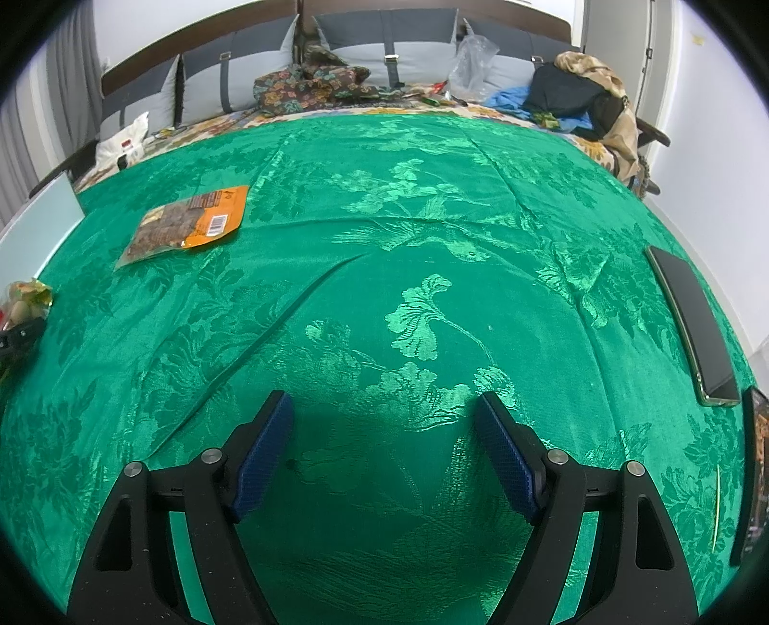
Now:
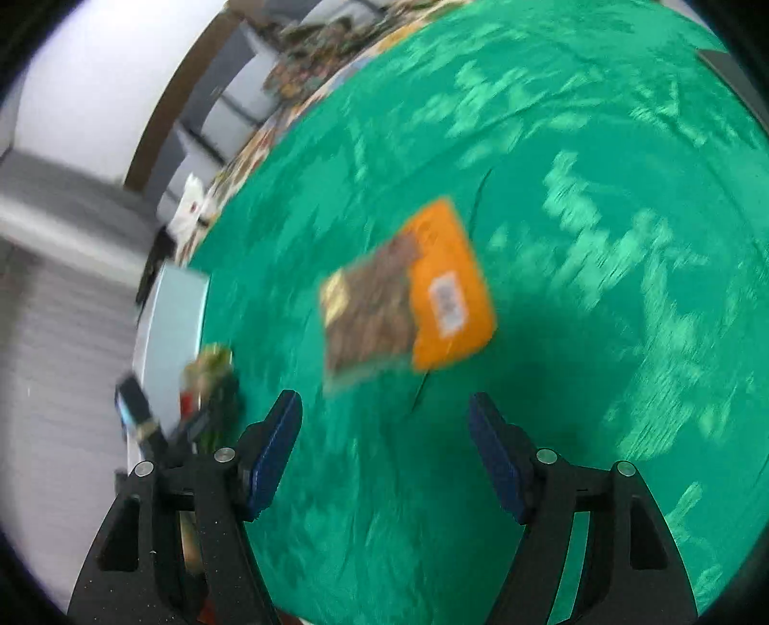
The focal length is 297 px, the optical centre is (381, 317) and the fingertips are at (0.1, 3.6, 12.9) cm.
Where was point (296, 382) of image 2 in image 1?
[81, 364]
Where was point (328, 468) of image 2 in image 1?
[70, 468]
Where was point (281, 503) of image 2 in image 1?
[29, 475]
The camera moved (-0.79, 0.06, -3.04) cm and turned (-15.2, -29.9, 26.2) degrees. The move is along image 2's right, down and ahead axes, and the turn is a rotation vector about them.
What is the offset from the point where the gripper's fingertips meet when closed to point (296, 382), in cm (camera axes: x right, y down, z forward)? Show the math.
In image 1: (81, 364)
Lens distortion: too large to triangulate
Depth ≈ 21.0 cm
Right of the camera ≈ -6.3 cm
Down from the camera ≈ 4.8 cm
From the fingertips = (right, down, depth) − fingertips = (-6.3, 4.8, 21.0) − (0.1, 3.6, 12.9) = (-6.4, 1.2, 8.1) cm
Would the fingertips close on that exact spot? no
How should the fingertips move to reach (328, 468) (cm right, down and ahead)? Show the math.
In image 1: (70, 468)
Lens distortion: too large to triangulate
Depth ≈ 16.7 cm
Right of the camera ≈ -3.3 cm
Down from the camera ≈ 9.4 cm
From the fingertips = (right, down, depth) − fingertips = (-3.3, 9.4, 16.7) − (0.1, 3.6, 12.9) = (-3.4, 5.8, 3.8) cm
Would the fingertips close on that exact spot? no
